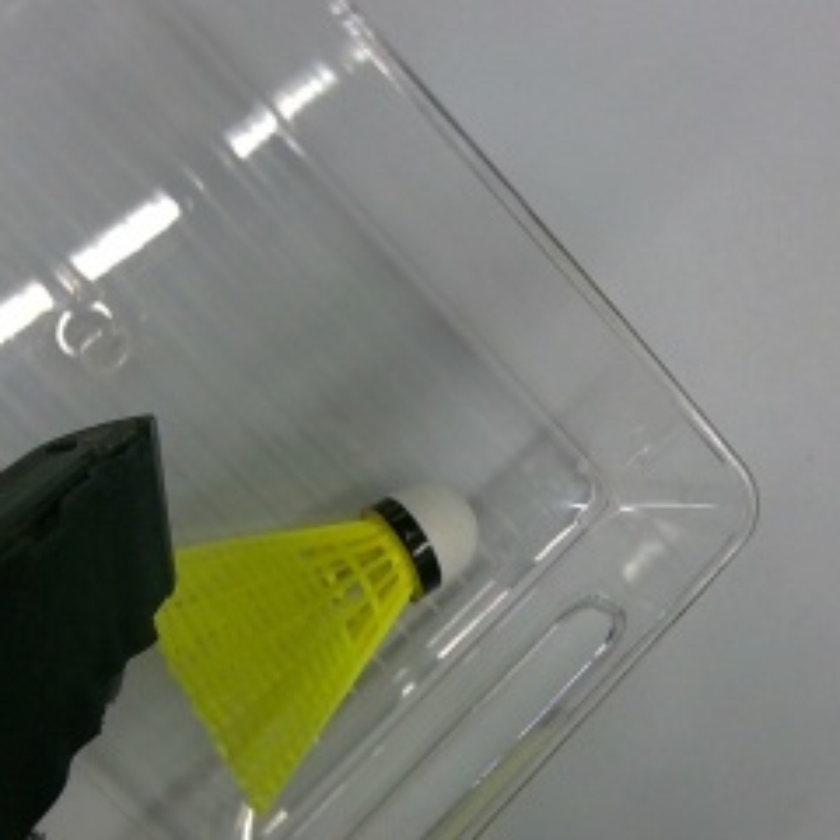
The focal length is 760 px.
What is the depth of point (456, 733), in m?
0.21
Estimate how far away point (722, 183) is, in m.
0.23
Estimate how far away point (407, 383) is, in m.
0.21
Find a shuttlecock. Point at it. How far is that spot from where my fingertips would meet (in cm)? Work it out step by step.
Where the fingertips would meet: at (537, 471), depth ≈ 11.4 cm
Shuttlecock: at (302, 638), depth ≈ 17.7 cm
Forward = object depth - fingertip depth = 17.7 - 11.4 = 6.3 cm
Right of the fingertips ≈ -4.9 cm
Down from the fingertips ≈ 4.3 cm
Straight-line distance = sqrt(forward^2 + right^2 + down^2) = sqrt(6.3^2 + (-4.9)^2 + 4.3^2) = 9.1 cm
